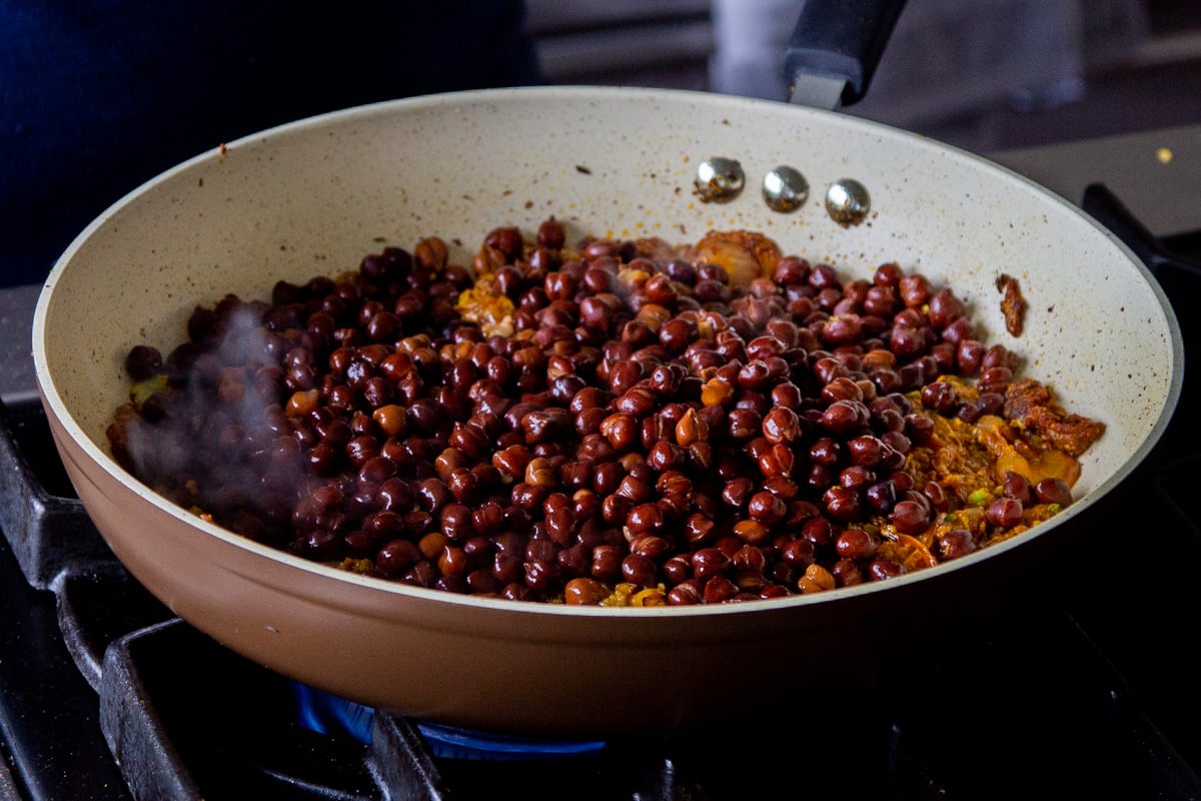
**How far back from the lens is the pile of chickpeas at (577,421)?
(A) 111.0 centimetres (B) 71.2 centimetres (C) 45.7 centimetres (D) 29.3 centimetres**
C

